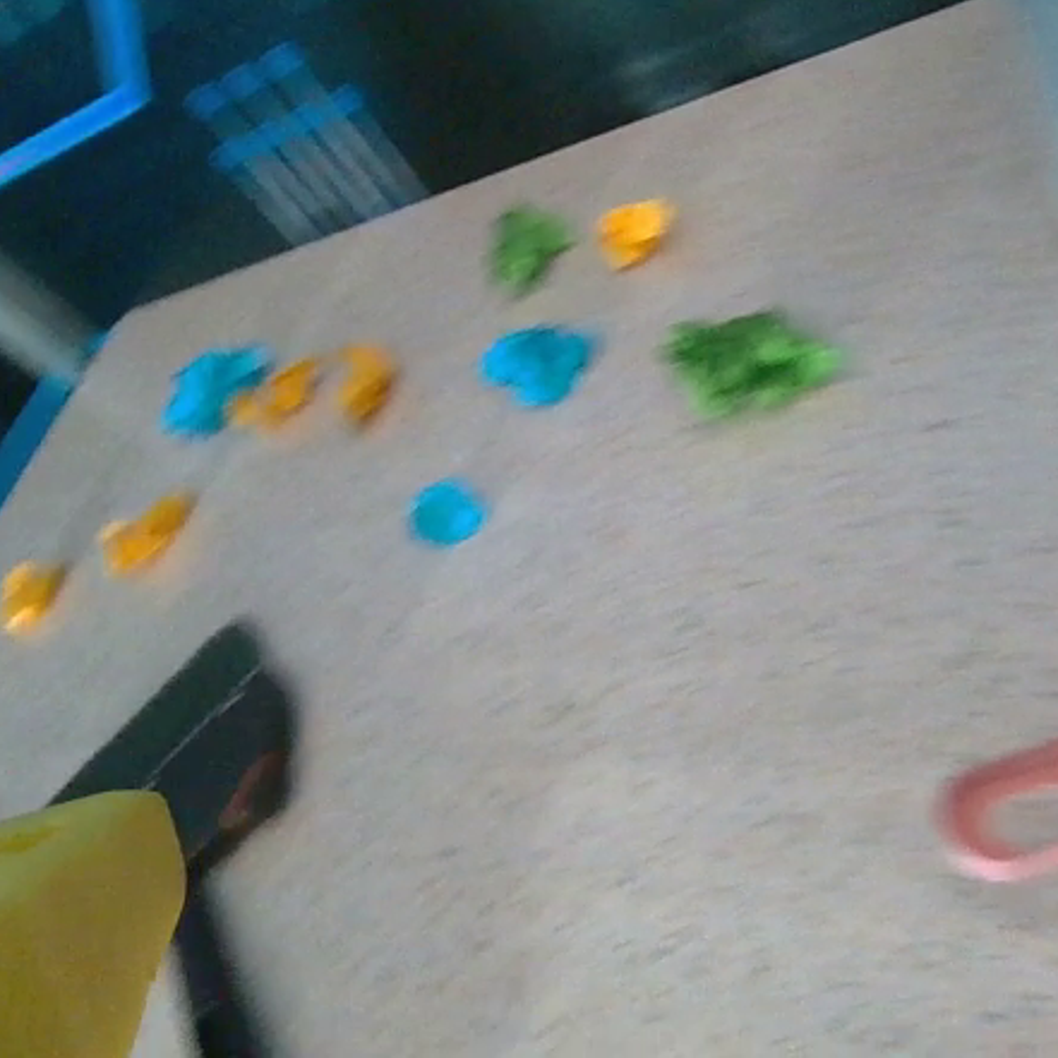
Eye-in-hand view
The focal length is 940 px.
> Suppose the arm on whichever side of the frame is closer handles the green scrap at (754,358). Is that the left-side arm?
no
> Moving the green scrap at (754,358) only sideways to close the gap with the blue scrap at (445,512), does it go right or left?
left
